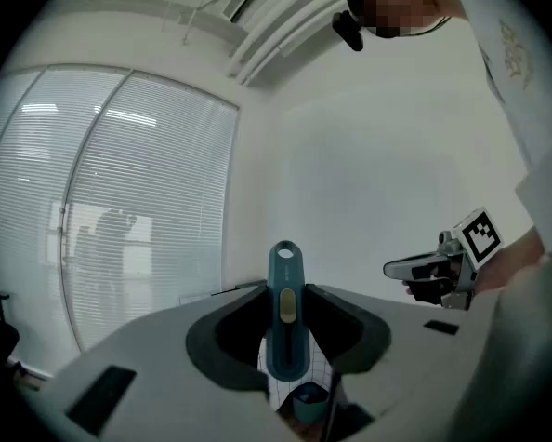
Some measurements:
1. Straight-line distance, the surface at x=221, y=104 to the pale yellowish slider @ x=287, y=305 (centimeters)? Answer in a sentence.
Going straight from the surface at x=221, y=104 to the pale yellowish slider @ x=287, y=305 covers 150.4 cm.
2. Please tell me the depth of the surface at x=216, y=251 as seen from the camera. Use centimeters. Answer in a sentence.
The distance from the camera to the surface at x=216, y=251 is 91.9 cm.
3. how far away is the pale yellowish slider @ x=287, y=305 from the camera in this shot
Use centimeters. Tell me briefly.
The depth of the pale yellowish slider @ x=287, y=305 is 9.0 cm.
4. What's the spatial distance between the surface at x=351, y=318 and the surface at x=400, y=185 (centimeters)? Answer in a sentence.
The surface at x=400, y=185 lies at a distance from the surface at x=351, y=318 of about 66.4 cm.
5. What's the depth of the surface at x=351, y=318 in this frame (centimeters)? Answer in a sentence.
The distance from the camera to the surface at x=351, y=318 comes out to 5.1 cm.
